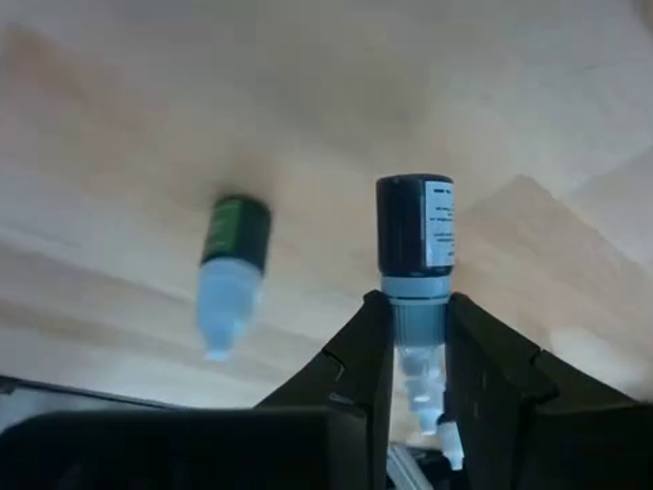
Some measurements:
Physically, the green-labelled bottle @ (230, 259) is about five centimetres in length.
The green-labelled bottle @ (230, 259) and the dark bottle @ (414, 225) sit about six centimetres from each other.
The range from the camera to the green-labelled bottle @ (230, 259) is twelve centimetres.
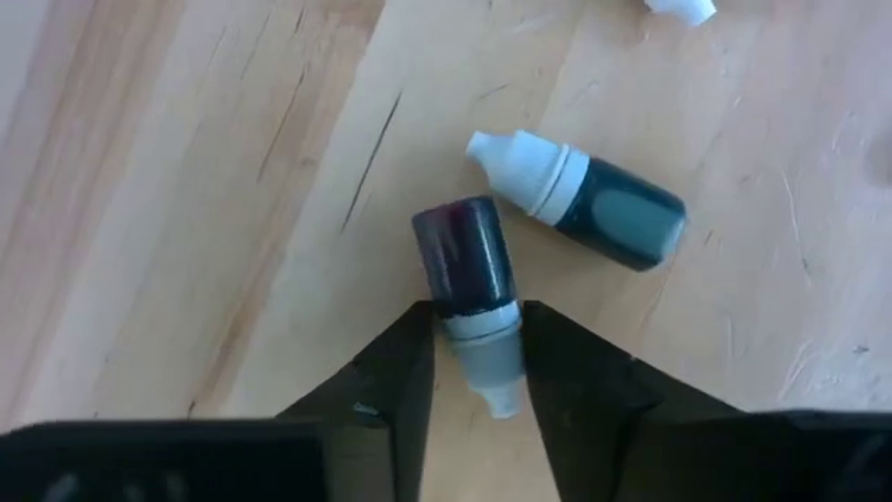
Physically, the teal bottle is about five centimetres in length.
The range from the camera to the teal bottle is nine centimetres.
